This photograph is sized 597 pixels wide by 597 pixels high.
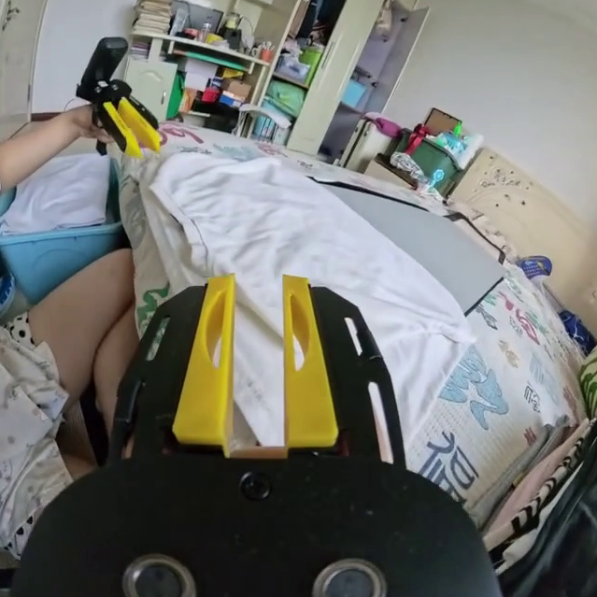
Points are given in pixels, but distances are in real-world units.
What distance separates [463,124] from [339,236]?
3.496 meters

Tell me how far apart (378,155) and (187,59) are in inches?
101.88

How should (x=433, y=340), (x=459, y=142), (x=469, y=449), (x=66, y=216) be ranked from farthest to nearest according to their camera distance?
1. (x=459, y=142)
2. (x=66, y=216)
3. (x=433, y=340)
4. (x=469, y=449)

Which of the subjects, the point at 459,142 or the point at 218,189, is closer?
the point at 218,189

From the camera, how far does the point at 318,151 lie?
3741mm

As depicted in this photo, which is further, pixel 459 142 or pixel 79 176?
pixel 459 142

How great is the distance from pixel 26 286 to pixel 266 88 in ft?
11.037

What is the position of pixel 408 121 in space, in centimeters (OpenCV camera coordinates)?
(160.7, -237.1, 300.1)

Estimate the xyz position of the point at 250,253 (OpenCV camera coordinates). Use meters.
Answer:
(-0.067, -0.063, 0.363)

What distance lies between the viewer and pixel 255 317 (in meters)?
0.302

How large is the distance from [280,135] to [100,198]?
126.06 inches

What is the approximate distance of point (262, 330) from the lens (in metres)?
0.293

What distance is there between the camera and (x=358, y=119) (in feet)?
11.852

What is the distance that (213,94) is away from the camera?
103.66 inches

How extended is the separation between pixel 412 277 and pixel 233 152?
2.407 ft

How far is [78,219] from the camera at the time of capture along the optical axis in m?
0.659

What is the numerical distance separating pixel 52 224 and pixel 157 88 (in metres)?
2.575

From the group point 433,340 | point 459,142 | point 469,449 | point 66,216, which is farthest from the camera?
point 459,142

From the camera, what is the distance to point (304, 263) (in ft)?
1.239

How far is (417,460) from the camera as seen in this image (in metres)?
0.281

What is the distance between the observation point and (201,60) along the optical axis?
7.231ft

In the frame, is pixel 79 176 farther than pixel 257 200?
Yes

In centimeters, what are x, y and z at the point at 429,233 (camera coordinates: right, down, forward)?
(57.2, -27.2, 105.5)
